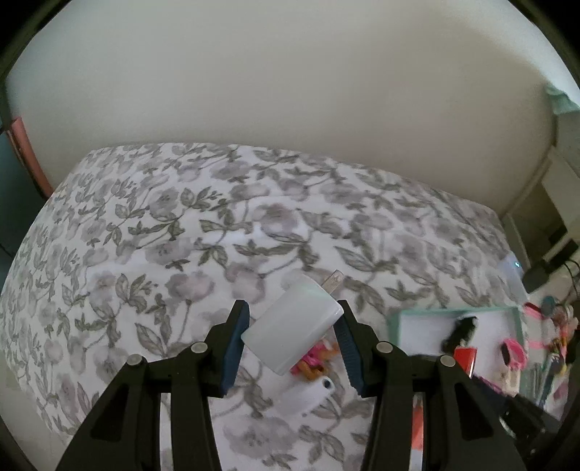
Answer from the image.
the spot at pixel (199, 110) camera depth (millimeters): 411
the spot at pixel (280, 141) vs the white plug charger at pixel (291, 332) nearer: white plug charger at pixel (291, 332)
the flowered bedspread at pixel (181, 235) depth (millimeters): 311
